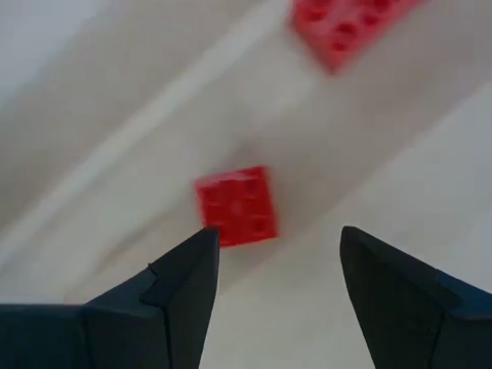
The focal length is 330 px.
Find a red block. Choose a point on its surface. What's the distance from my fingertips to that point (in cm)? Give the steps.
Where the fingertips would meet: at (277, 246), depth ≈ 11.0 cm
Red block: at (234, 193), depth ≈ 14.1 cm
Forward = object depth - fingertip depth = 14.1 - 11.0 = 3.1 cm
Right of the fingertips ≈ -1.6 cm
Down from the fingertips ≈ -1.7 cm
Total distance = sqrt(forward^2 + right^2 + down^2) = sqrt(3.1^2 + (-1.6)^2 + (-1.7)^2) = 3.9 cm
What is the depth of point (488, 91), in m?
0.152
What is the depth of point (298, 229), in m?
0.161
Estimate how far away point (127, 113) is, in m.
0.159
